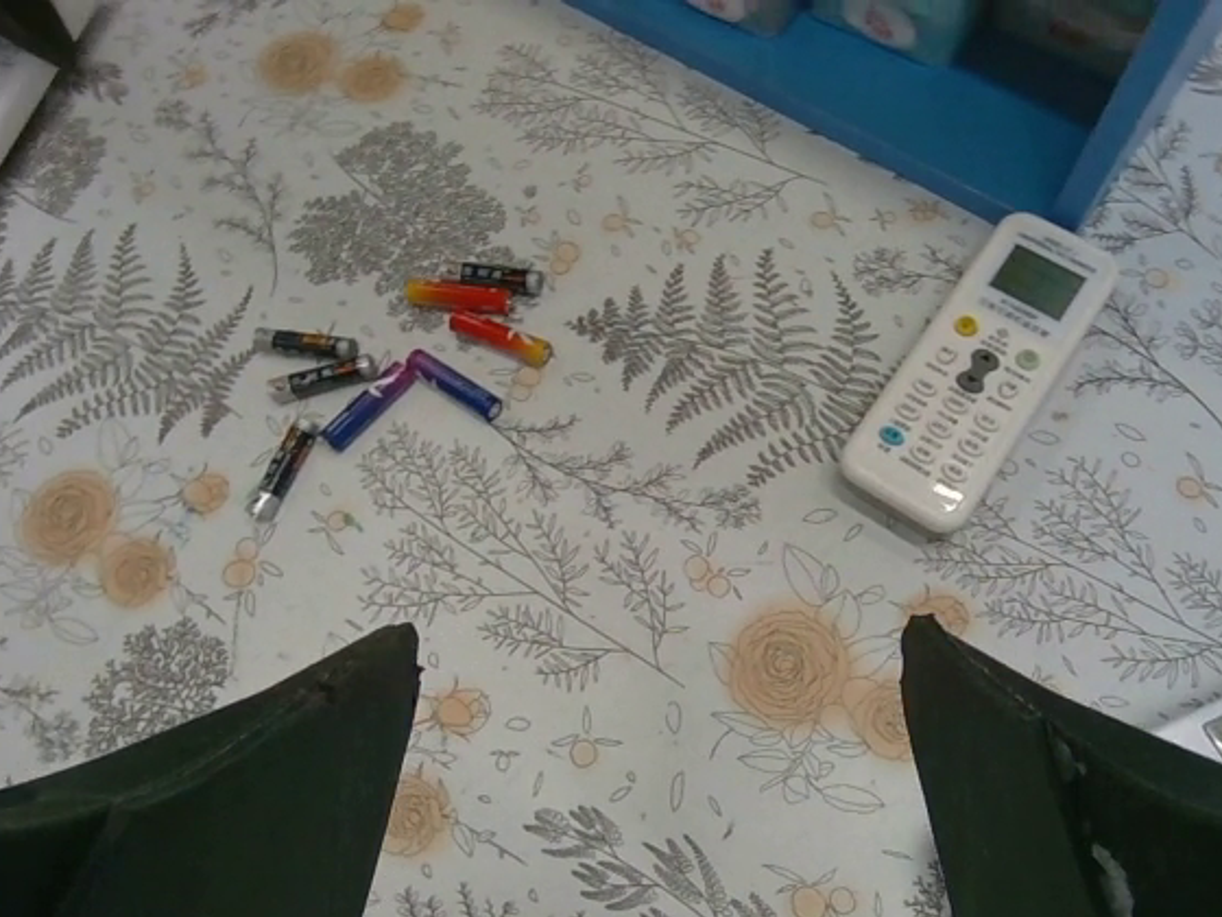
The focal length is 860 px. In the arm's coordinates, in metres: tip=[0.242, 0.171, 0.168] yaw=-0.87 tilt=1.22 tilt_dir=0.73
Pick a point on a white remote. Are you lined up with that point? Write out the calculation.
White remote: pixel (943, 424)
Where the gripper would land if lowered straight down: (699, 743)
Gap right in the picture ≈ 0.088 m
Gap up in the picture ≈ 0.106 m
Picture right, in the arm's axes = (cos(yaw), sin(yaw)) = (cos(-0.87), sin(-0.87)) = (0.645, -0.764)
Picture up, in the arm's axes = (-sin(yaw), cos(yaw)) = (0.764, 0.645)
Move = gap right × picture right + gap up × picture up = 0.088 × (0.645, -0.764) + 0.106 × (0.764, 0.645) = (0.138, 0.001) m
Goal = tip + move = (0.242, 0.171) + (0.138, 0.001) = (0.380, 0.172) m
Length of the move = √(0.138² + 0.001²) = 0.138 m
Lined up (within 0.02 m)? 0.138 ≥ 0.02, so no
